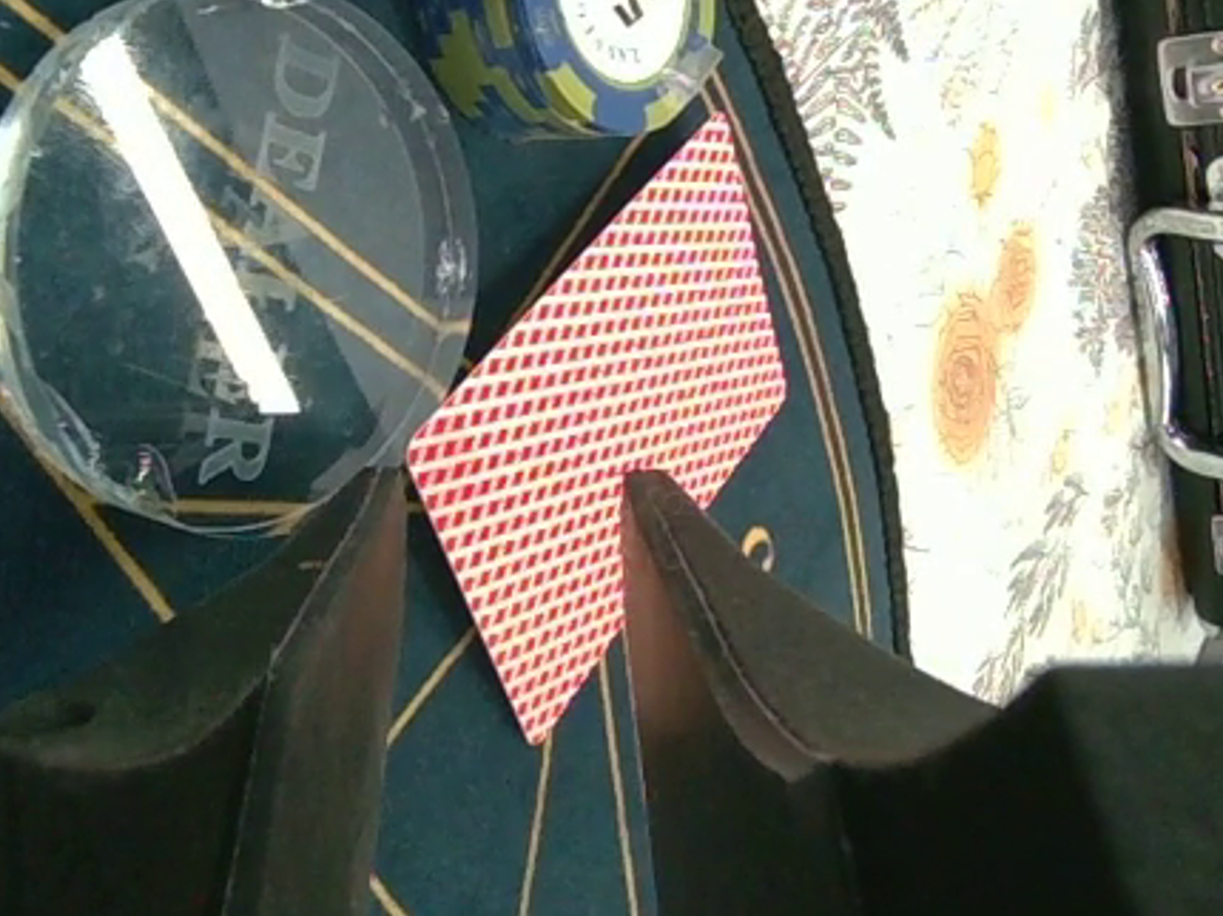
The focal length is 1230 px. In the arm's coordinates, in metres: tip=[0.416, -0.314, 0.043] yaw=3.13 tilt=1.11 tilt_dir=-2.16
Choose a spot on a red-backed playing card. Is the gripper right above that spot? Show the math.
Red-backed playing card: pixel (632, 382)
Going straight down, the gripper lands at: (389, 461)
Offset right in the image ≈ 0.052 m
Offset up in the image ≈ 0.009 m
Image right, in the arm's axes = (cos(yaw), sin(yaw)) = (cos(3.13), sin(3.13)) = (-1.000, 0.012)
Image up, in the arm's axes = (-sin(yaw), cos(yaw)) = (-0.012, -1.000)
Move = offset right × image right + offset up × image up = 0.052 × (-1.000, 0.012) + 0.009 × (-0.012, -1.000) = (-0.052, -0.008) m
Goal = tip + move = (0.416, -0.314) + (-0.052, -0.008) = (0.364, -0.322) m
Distance to move = √((-0.052)² + (-0.008)²) = 0.053 m
Lined up (within 0.02 m)? 0.053 ≥ 0.02, so no
